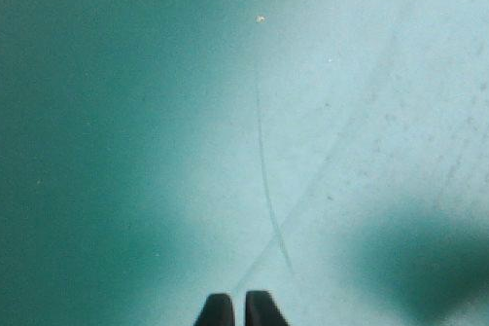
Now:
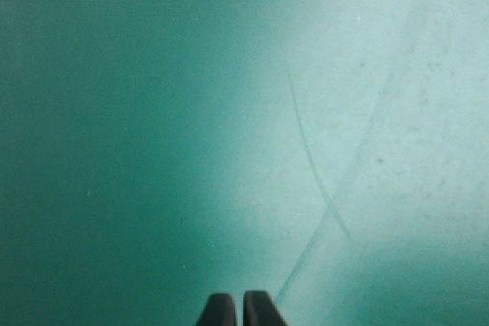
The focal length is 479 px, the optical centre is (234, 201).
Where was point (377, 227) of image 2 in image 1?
[318, 260]
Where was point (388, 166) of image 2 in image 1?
[336, 205]
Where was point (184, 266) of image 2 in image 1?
[125, 272]
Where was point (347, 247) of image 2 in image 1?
[287, 275]
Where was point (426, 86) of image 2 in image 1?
[381, 135]
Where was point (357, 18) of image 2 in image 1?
[328, 61]
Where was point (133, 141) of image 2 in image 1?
[94, 140]
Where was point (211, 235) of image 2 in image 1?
[158, 245]
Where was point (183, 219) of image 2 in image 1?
[132, 225]
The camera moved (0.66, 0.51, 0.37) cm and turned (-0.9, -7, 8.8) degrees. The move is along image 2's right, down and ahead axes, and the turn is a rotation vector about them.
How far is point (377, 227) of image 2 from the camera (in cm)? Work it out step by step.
Same point in image 1: (318, 260)
Lens distortion: small
Corrected for the turn = (318, 260) rotated by (0.9, 7, -8.8) degrees = (387, 236)
Parallax in x = 387 − 377 = 10 px
Pixels from centre = 387 − 234 = 153 px
Depth = (focal length × move right − pixels from centre × move ahead) ÷ parallax = (479 × 0.66 − 153 × 0.37) ÷ 10 = (316.14 − 56.61) ÷ 10 = 259.53 ÷ 10 = 26.0 cm
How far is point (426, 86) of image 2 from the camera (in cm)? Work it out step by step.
Same point in image 1: (381, 135)
Lens distortion: small
Corrected for the turn = (381, 135) rotated by (0.9, 7, -8.8) degrees = (435, 97)
Parallax in y = 97 − 86 = 11 px
Pixels from centre = 97 − 201 = -104 px
Depth = (focal length × move down − pixels from centre × move ahead) ÷ parallax = (479 × 0.51 − (-104) × 0.37) ÷ 11 = (244.29 − (-38.48)) ÷ 11 = 282.77 ÷ 11 = 25.7 cm
